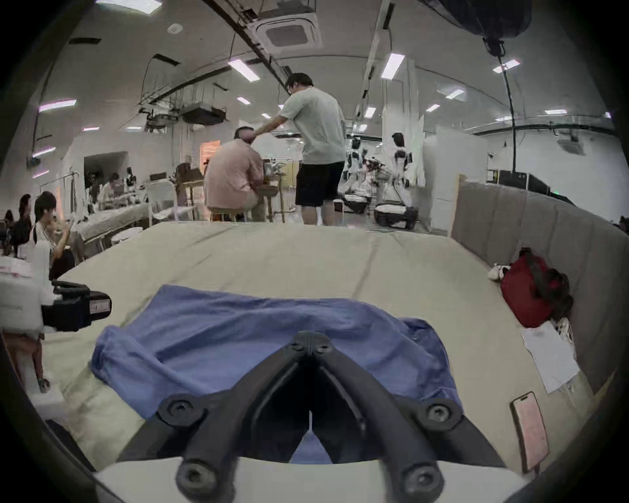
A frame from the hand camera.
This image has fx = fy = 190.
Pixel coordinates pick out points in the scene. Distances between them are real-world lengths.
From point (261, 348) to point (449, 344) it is 355 mm.
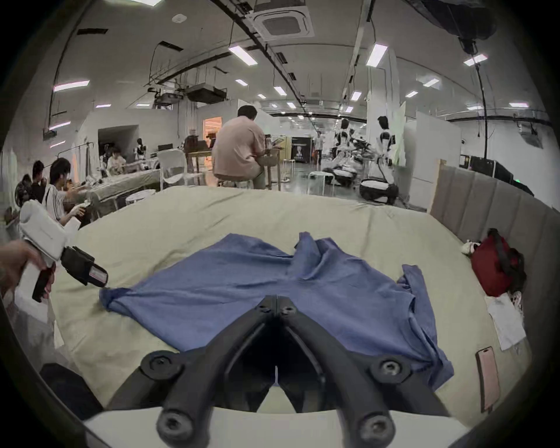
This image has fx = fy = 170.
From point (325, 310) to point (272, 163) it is 1760 mm.
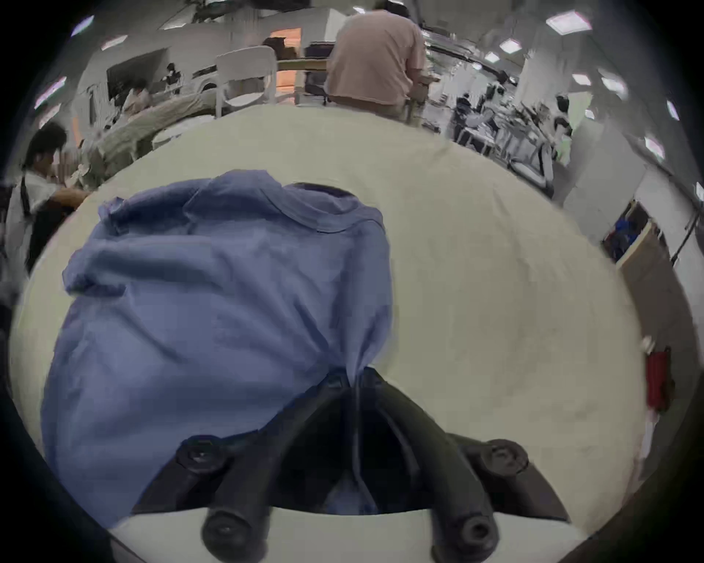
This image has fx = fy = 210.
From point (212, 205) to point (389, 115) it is 1157 mm.
